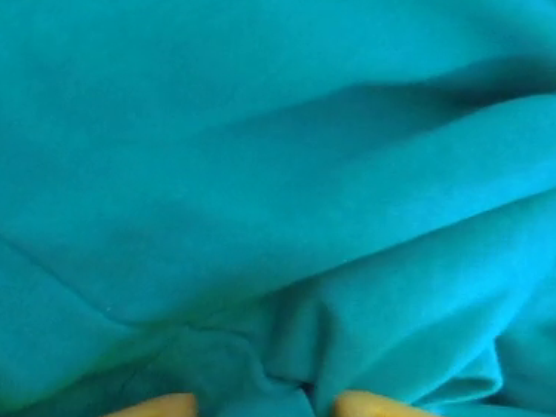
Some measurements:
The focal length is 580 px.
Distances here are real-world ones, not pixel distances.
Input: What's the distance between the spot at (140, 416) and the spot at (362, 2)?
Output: approx. 8.0 cm
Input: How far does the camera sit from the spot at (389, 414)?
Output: approx. 8.1 cm
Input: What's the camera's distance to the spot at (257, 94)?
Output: approx. 9.9 cm
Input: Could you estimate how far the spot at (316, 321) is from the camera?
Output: approx. 9.3 cm
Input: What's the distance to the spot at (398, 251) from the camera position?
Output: approx. 9.9 cm
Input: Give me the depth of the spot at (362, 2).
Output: approx. 10.7 cm
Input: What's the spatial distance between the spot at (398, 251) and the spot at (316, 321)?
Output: approx. 1.9 cm
